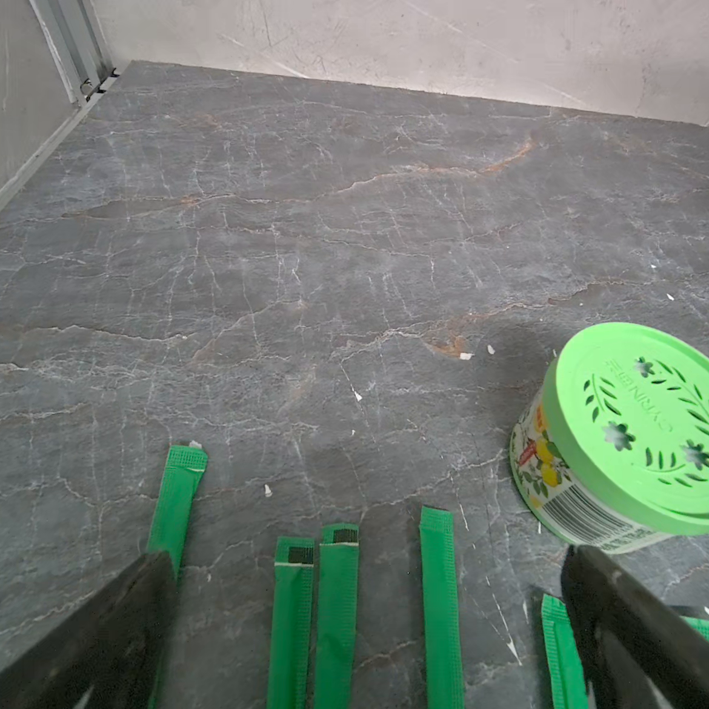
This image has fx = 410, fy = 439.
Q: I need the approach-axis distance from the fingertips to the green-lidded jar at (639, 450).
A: 3.5 cm
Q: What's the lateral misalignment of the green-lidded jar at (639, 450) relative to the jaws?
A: right: 8.2 cm
